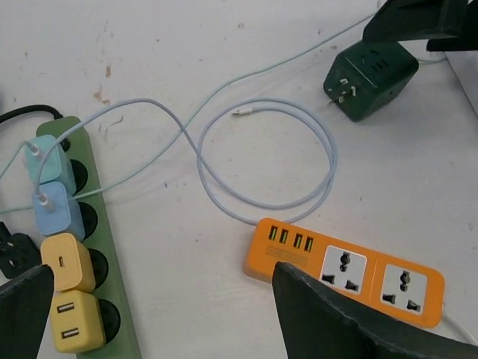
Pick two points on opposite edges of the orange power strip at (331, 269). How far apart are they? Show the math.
Actual size ≈ 15.7 cm
Edge pixels: (251, 244), (442, 304)
Size in the image = sqrt((442 - 251)^2 + (304 - 244)^2) = 200 px
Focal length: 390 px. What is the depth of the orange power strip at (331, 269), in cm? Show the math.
Depth = focal length * actual size / size in the image = 390 * 15.7 / 200 = 30.6 cm
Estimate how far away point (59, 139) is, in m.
0.324
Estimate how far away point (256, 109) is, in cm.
40.7
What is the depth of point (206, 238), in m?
0.365
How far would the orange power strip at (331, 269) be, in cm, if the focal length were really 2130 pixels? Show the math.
Depth = focal length * actual size / size in the image = 2130 * 15.7 / 200 = 167.2 cm
